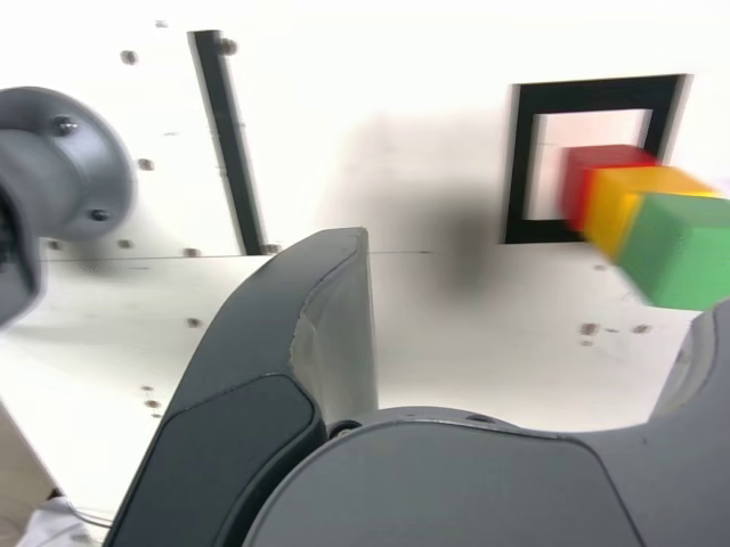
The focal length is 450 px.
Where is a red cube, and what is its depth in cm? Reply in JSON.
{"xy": [582, 160], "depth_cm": 25.8}
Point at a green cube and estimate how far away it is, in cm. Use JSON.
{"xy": [675, 255], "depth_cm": 17.2}
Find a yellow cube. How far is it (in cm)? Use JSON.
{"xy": [619, 188], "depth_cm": 21.6}
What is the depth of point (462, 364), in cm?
37.4
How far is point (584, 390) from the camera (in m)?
0.38
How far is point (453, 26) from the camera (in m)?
0.25
